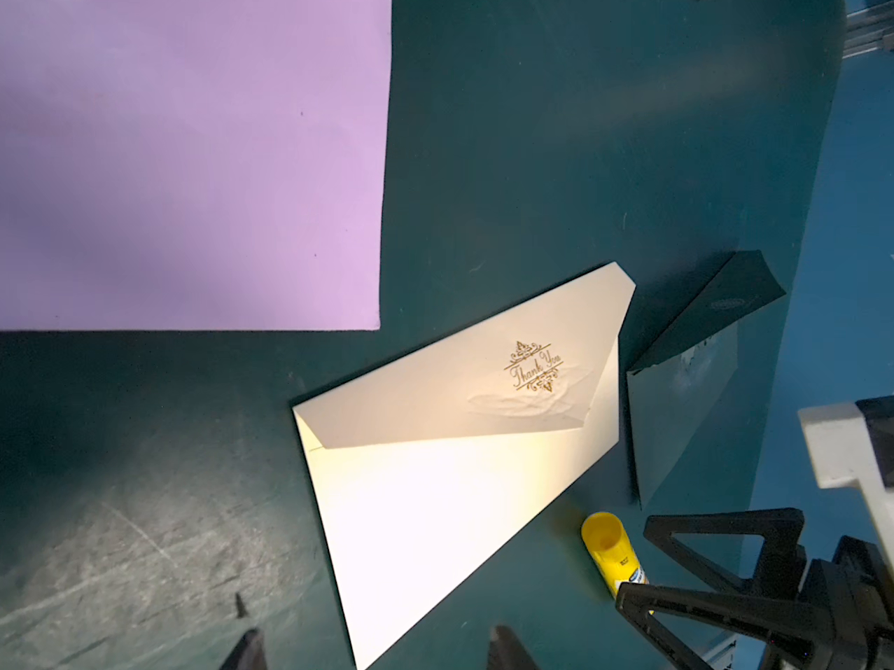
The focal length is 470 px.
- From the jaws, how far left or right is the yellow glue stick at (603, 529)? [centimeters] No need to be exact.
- 14 cm right.
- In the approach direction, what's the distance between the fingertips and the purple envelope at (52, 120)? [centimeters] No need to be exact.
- Roughly 5 cm.
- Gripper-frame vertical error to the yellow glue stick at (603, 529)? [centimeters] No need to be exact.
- 13 cm down.
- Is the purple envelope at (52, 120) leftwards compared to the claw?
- Yes.
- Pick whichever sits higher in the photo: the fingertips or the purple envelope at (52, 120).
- The purple envelope at (52, 120).
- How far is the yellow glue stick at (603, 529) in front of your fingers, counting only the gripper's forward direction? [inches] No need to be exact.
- Roughly 6 in.
